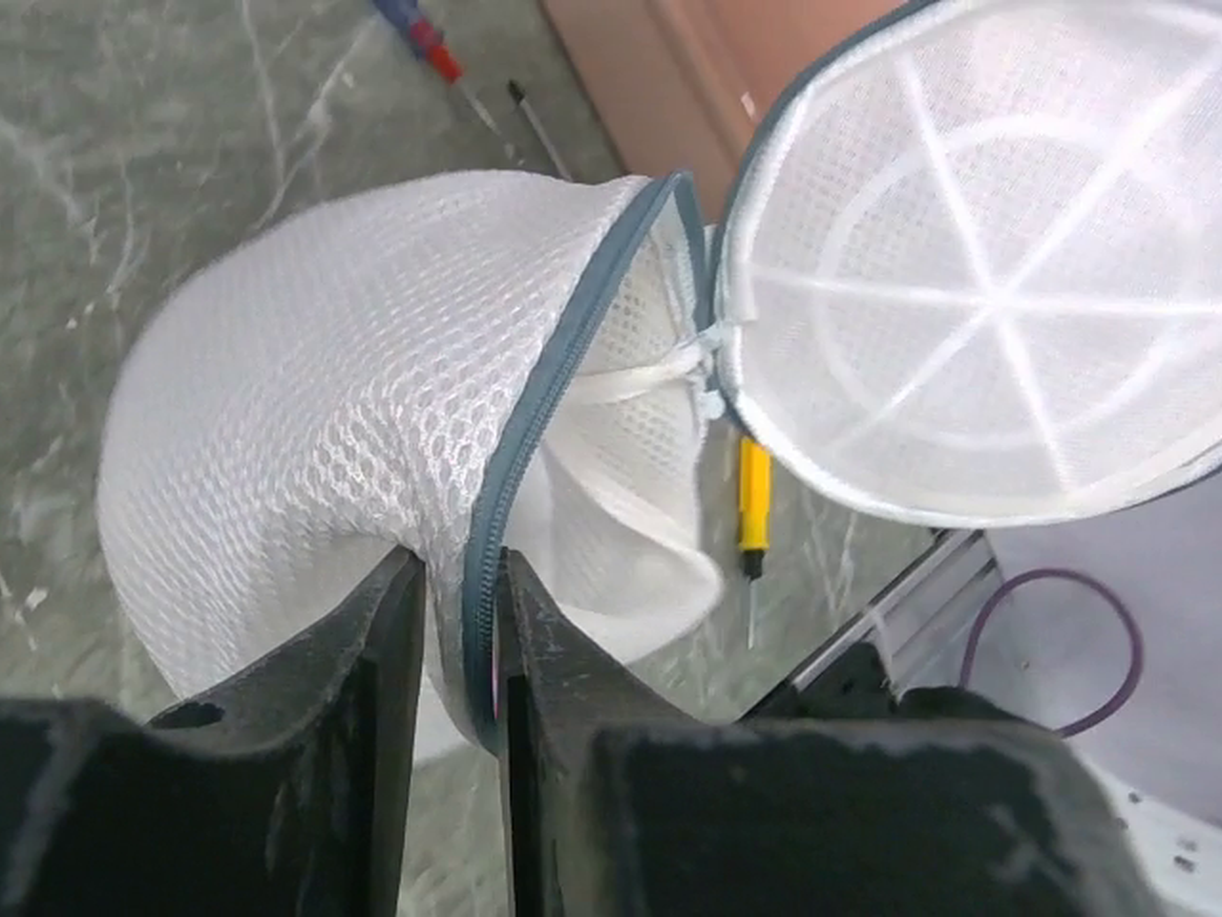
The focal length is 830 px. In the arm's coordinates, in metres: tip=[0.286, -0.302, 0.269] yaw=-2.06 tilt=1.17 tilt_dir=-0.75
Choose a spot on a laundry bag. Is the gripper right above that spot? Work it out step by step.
Laundry bag: at (980, 314)
Where the gripper would land: (458, 560)
Gap right in the image: about 0.153 m
Gap up in the image: about 0.075 m
Image right, in the arm's axes = (cos(yaw), sin(yaw)) = (cos(-2.06), sin(-2.06)) = (-0.470, -0.883)
Image up, in the arm's axes = (-sin(yaw), cos(yaw)) = (0.883, -0.470)
Move = gap right * image right + gap up * image up = 0.153 * (-0.470, -0.883) + 0.075 * (0.883, -0.470) = (-0.006, -0.170) m
Goal = tip + move = (0.286, -0.302) + (-0.006, -0.170) = (0.280, -0.472) m
Distance to move = sqrt((-0.006)^2 + (-0.170)^2) = 0.170 m
Lined up (within 0.02 m)? 0.170 >= 0.02, so no
